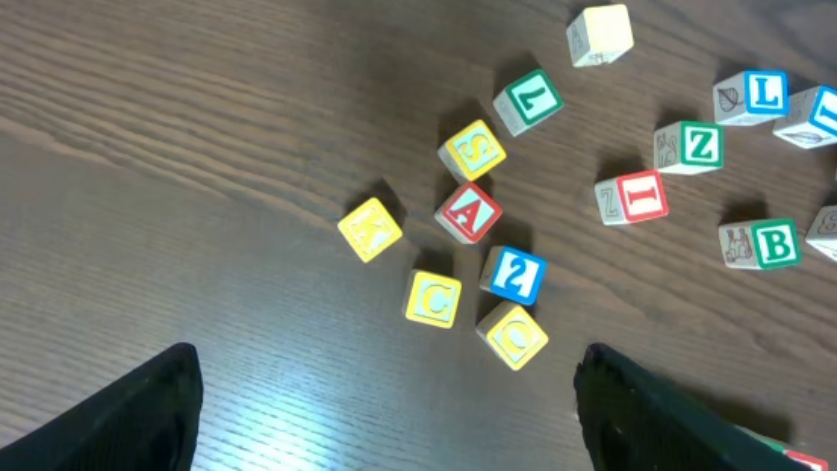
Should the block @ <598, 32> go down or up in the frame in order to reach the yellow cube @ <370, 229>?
down
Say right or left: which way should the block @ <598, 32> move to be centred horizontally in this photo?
left
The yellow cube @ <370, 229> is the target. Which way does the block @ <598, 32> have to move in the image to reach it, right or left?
left
